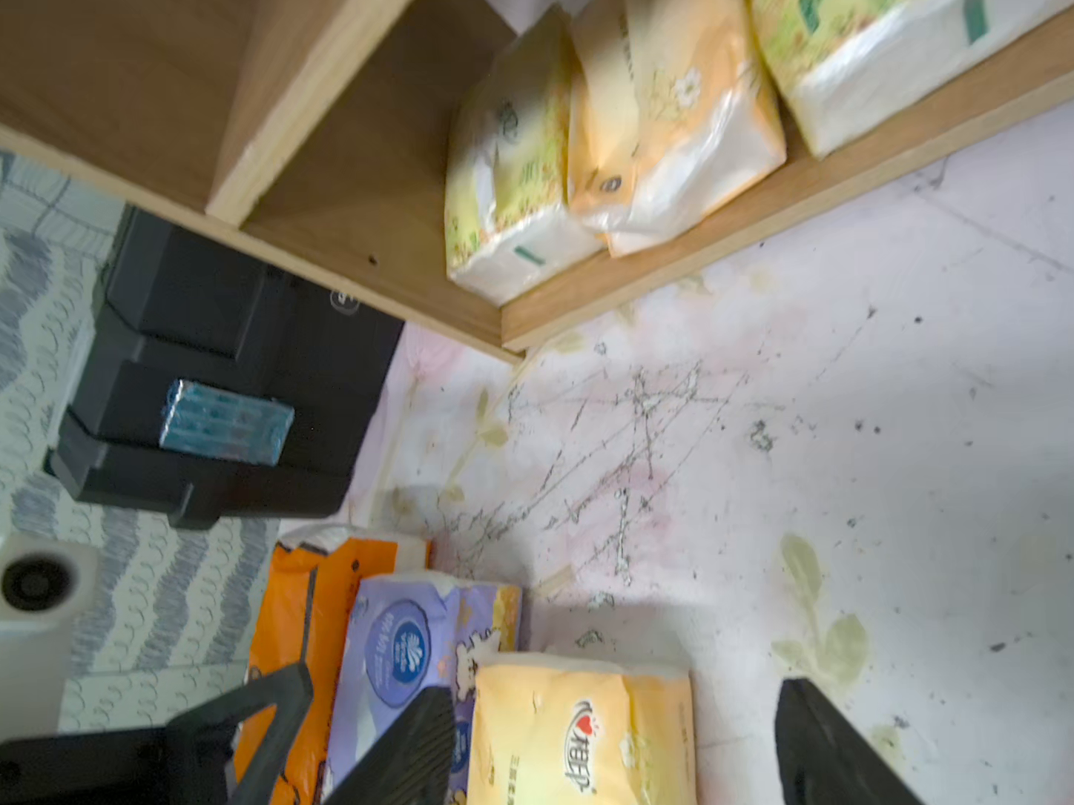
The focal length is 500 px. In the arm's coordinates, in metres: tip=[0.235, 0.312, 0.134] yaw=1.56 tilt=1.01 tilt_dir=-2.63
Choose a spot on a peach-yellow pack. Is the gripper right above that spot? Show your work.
Peach-yellow pack: pixel (584, 748)
Going straight down, the gripper lands at: (818, 672)
Offset right in the picture ≈ -0.072 m
Offset up in the picture ≈ -0.025 m
Picture right, in the arm's axes = (cos(yaw), sin(yaw)) = (cos(1.56), sin(1.56)) = (0.011, 1.000)
Picture up, in the arm's axes = (-sin(yaw), cos(yaw)) = (-1.000, 0.011)
Move = offset right · picture right + offset up · picture up = -0.072 · (0.011, 1.000) + (-0.025) · (-1.000, 0.011) = (0.024, -0.072) m
New position = tip + move = (0.235, 0.312) + (0.024, -0.072) = (0.259, 0.240) m
Distance to move = √(0.024² + (-0.072)²) = 0.076 m
Lined up (within 0.02 m)? 0.076 ≥ 0.02, so no
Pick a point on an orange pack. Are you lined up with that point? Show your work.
Orange pack: pixel (317, 575)
Going straight down, the gripper lands at: (818, 672)
Offset right in the picture ≈ -0.254 m
Offset up in the picture ≈ 0.039 m
Picture right, in the arm's axes = (cos(yaw), sin(yaw)) = (cos(1.56), sin(1.56)) = (0.011, 1.000)
Picture up, in the arm's axes = (-sin(yaw), cos(yaw)) = (-1.000, 0.011)
Move = offset right · picture right + offset up · picture up = -0.254 · (0.011, 1.000) + 0.039 · (-1.000, 0.011) = (-0.042, -0.254) m
New position = tip + move = (0.235, 0.312) + (-0.042, -0.254) = (0.193, 0.058) m
Distance to move = √((-0.042)² + (-0.254)²) = 0.257 m
Lined up (within 0.02 m)? 0.257 ≥ 0.02, so no
